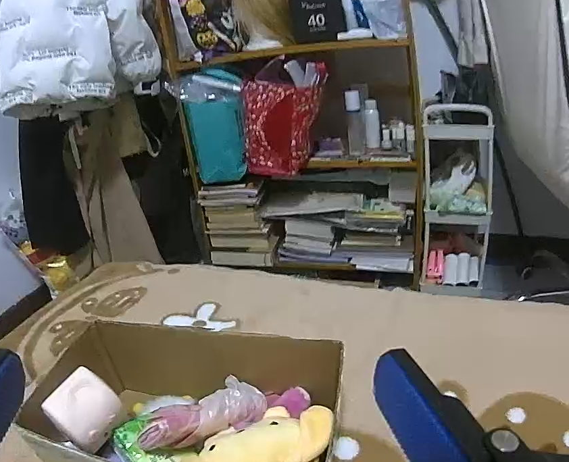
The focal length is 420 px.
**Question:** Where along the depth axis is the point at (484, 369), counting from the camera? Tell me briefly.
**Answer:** Roughly 42.8 centimeters.

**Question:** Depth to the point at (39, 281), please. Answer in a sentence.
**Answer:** I'd estimate 135.2 centimeters.

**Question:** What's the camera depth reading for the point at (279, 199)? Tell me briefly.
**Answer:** Looks like 129.8 centimeters.

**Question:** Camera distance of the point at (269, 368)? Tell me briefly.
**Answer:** 36.0 centimeters or so.

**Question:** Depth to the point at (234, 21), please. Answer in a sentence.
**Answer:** It's 112.9 centimeters away.

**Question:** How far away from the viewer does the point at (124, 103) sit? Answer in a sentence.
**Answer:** The point at (124, 103) sits about 118.2 centimeters away.

